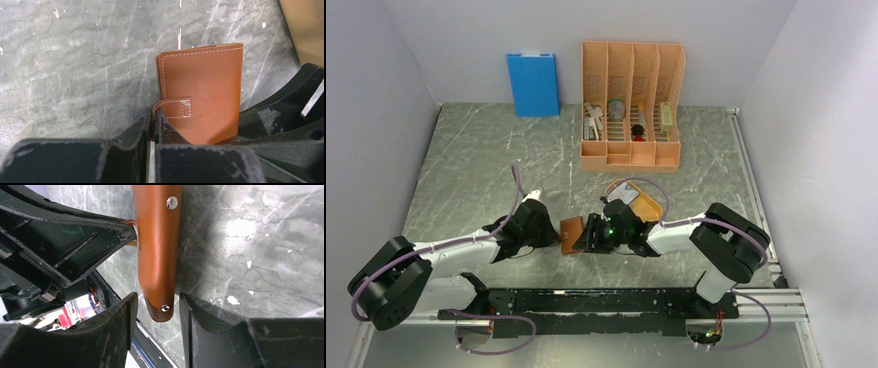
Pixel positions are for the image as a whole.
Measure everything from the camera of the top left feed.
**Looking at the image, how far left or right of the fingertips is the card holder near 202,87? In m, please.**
right 0.041

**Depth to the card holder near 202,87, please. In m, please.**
0.142

